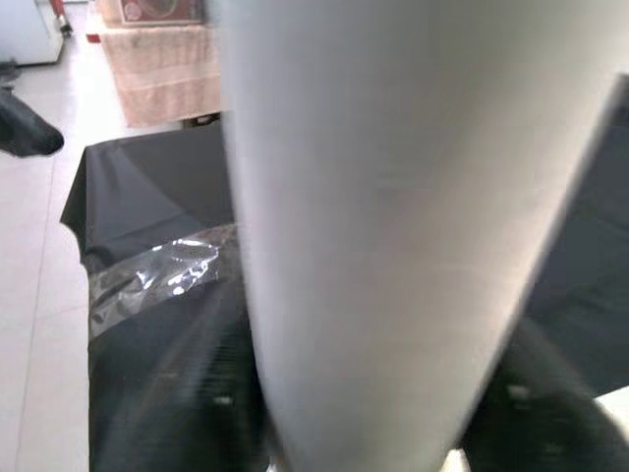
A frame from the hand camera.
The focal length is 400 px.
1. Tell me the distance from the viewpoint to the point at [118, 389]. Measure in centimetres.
19.7 centimetres
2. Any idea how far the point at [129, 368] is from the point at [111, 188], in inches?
7.0 inches
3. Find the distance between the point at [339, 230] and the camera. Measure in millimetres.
52 millimetres
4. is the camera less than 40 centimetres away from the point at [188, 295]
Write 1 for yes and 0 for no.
1
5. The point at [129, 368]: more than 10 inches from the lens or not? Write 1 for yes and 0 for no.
0
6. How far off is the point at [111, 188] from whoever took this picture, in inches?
13.0 inches
